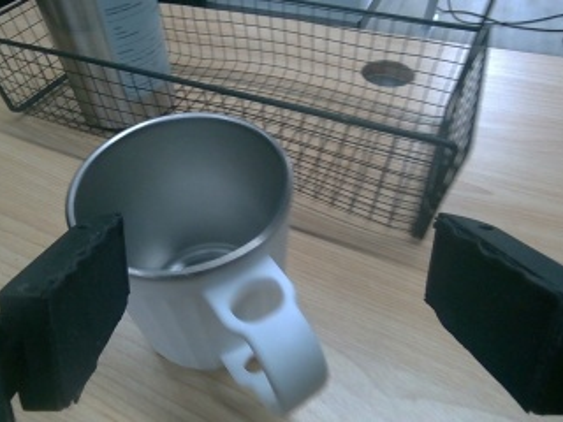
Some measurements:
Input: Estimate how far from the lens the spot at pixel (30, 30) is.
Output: 0.458 meters
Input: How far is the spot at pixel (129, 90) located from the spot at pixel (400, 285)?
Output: 0.245 meters
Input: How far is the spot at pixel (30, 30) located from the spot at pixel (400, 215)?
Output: 0.504 meters
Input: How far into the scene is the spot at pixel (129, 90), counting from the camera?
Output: 0.294 meters
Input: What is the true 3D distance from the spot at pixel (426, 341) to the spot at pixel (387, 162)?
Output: 0.138 meters
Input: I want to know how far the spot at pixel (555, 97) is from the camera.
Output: 0.356 meters
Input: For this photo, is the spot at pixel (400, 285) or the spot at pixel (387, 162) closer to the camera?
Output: the spot at pixel (400, 285)
